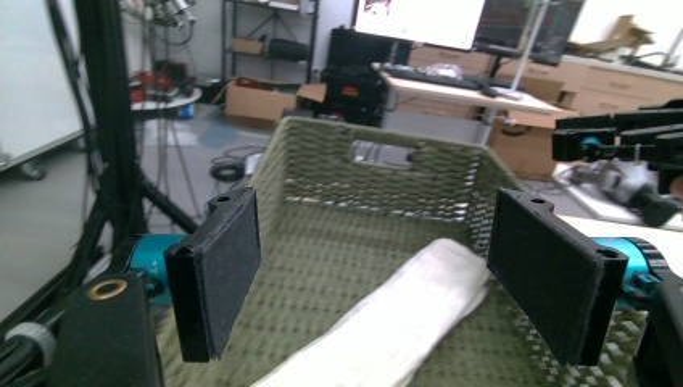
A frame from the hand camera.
Query: When you look at this picture and think about how far things are from the camera, which would you say is nearer, pixel [471, 181] or the cloth located at [403, 323]?
Result: the cloth located at [403, 323]
Query: distance from camera to pixel [41, 39]? Round it.
Result: 162 cm
Query: What's the distance from my viewpoint to pixel [252, 357]? Round it.
Result: 27 cm
